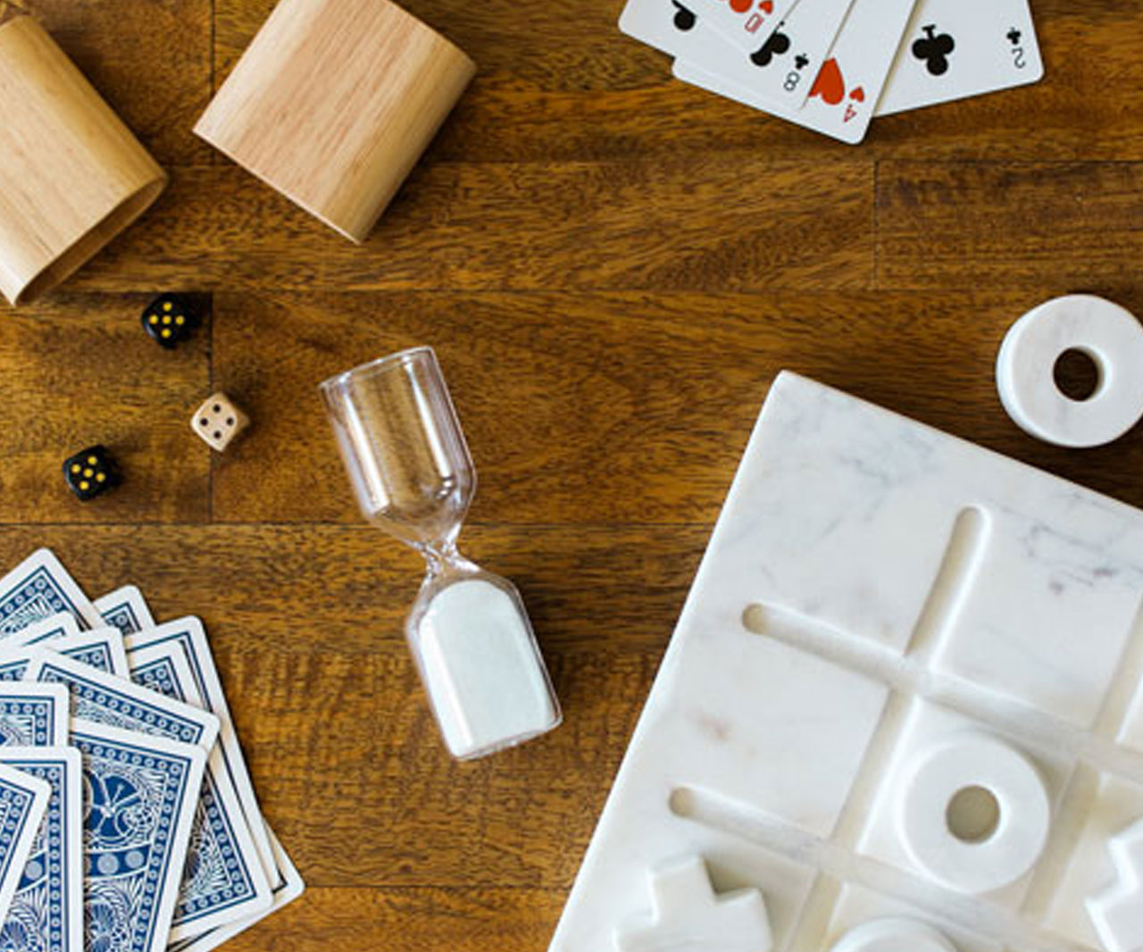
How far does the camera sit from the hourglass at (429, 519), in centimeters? I'd say 47.2 cm.
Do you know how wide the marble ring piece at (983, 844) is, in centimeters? Just about 4.2 cm.
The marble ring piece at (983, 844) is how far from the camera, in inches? Close to 17.6 in.
